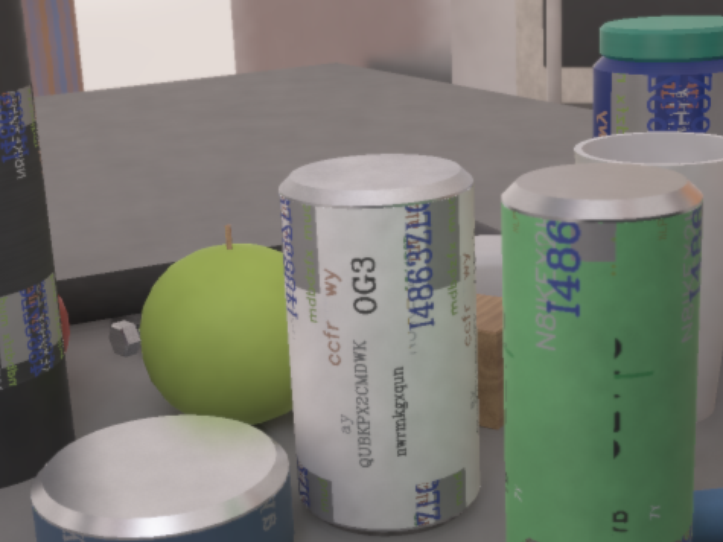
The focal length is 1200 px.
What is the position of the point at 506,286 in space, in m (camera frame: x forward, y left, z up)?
(0.326, -0.039, -0.004)

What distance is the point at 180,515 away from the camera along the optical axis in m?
0.360

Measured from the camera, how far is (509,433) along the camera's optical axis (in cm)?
33.8

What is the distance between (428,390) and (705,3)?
6.188ft

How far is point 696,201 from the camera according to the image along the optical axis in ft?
1.015

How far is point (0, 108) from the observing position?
431 millimetres

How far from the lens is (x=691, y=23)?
0.561m

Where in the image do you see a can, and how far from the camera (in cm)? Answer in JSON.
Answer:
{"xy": [382, 340], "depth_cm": 38.7}

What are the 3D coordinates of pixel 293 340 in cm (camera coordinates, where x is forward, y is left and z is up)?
(41.0, 2.3, -2.4)

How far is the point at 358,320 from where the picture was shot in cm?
38.6

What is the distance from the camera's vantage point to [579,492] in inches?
12.66

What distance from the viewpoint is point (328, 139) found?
1139 millimetres
